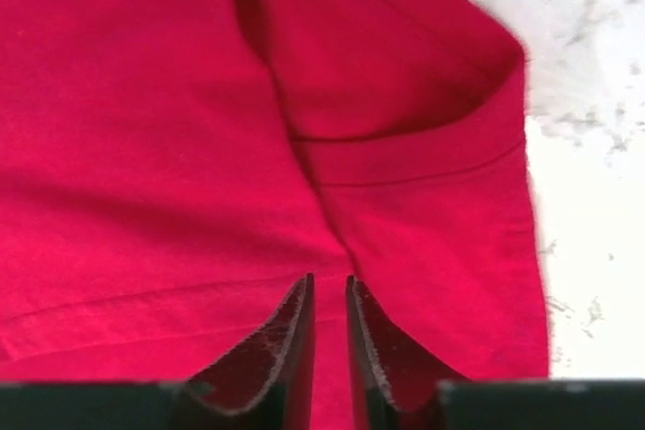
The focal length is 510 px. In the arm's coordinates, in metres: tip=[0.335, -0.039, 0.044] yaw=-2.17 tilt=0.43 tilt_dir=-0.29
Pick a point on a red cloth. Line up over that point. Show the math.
Red cloth: pixel (186, 112)
Going straight down, the gripper lands at: (341, 241)
Error right in the picture ≈ -0.049 m
Error up in the picture ≈ 0.045 m
Picture right, in the arm's axes = (cos(yaw), sin(yaw)) = (cos(-2.17), sin(-2.17)) = (-0.564, -0.826)
Picture up, in the arm's axes = (-sin(yaw), cos(yaw)) = (0.826, -0.564)
Move = error right × picture right + error up × picture up = -0.049 × (-0.564, -0.826) + 0.045 × (0.826, -0.564) = (0.065, 0.015) m
Goal = tip + move = (0.335, -0.039) + (0.065, 0.015) = (0.400, -0.024) m
Distance to move = √(0.065² + 0.015²) = 0.067 m
Lined up to begin with (within 0.02 m)? 0.067 ≥ 0.02, so no
